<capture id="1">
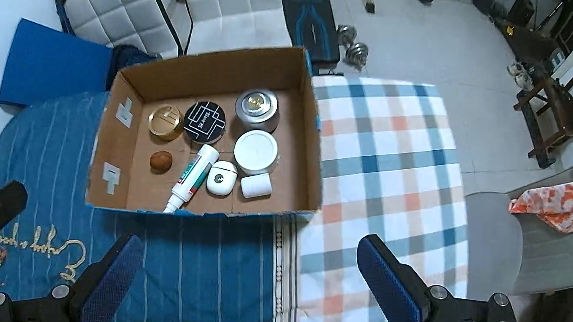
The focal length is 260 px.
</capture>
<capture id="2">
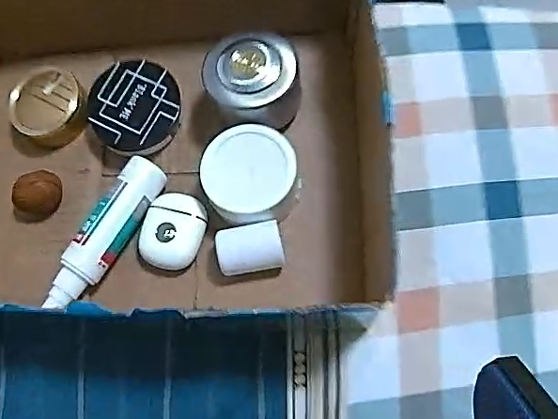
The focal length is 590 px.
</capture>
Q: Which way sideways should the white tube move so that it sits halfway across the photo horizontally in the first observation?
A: right
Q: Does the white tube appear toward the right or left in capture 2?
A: left
